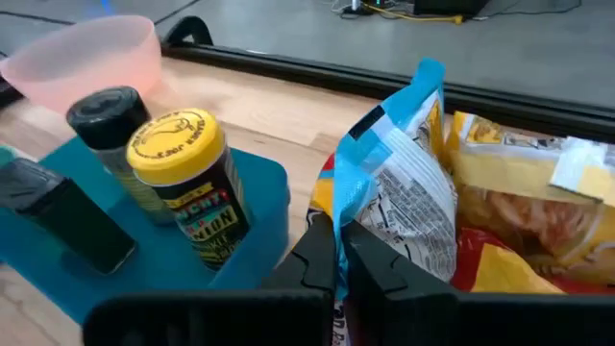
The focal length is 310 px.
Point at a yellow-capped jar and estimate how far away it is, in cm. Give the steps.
Position in the image: (178, 155)
Edge pixels: (168, 206), (231, 157)
Apparent span = √((231 − 168)² + (206 − 157)²) = 80 px
Physical span ≈ 4.1 cm
Depth = focal length × physical span / apparent span = 310 × 4.1 / 80 = 15.9 cm
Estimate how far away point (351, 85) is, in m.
0.351
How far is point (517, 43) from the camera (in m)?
2.032
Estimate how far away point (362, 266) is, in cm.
7.1
